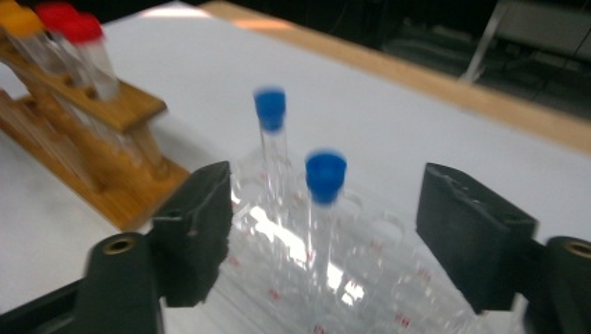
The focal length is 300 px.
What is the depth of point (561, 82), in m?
1.557
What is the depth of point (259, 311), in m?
0.191
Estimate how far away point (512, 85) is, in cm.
154.9
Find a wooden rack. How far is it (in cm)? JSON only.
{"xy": [99, 152], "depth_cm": 27.2}
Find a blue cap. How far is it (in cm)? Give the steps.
Position in the image: (325, 163)
Edges: (326, 150), (326, 203)
Apparent size = 203 − 150 = 53 px
Actual size ≈ 2.2 cm
Depth = focal length × actual size ÷ apparent size = 300 × 2.2 ÷ 53 = 12.5 cm
